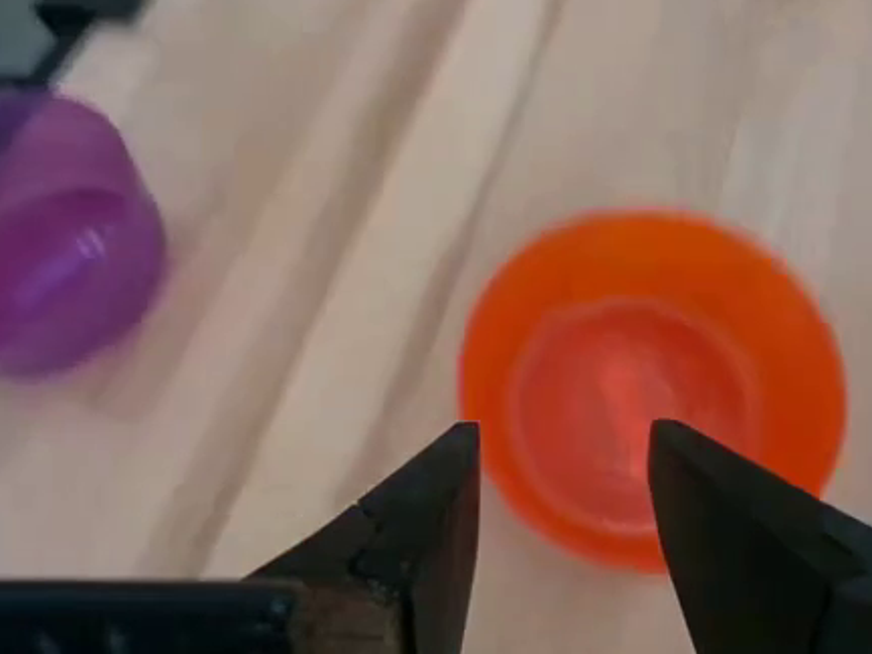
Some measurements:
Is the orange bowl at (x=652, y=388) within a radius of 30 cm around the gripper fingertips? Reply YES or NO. YES
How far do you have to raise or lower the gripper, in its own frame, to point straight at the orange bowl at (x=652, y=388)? down by 4.7 cm
